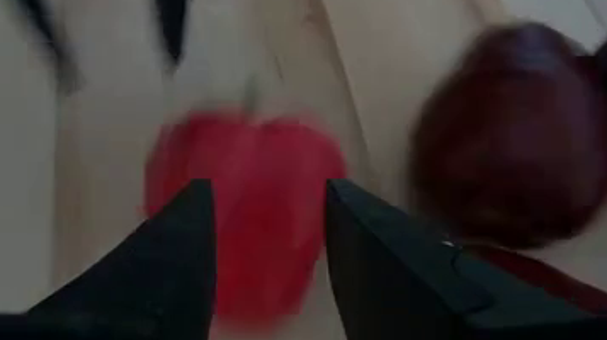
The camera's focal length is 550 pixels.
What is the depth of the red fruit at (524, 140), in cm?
20.4
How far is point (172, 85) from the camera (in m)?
0.262
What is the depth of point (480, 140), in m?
0.195
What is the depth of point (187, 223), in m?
0.084
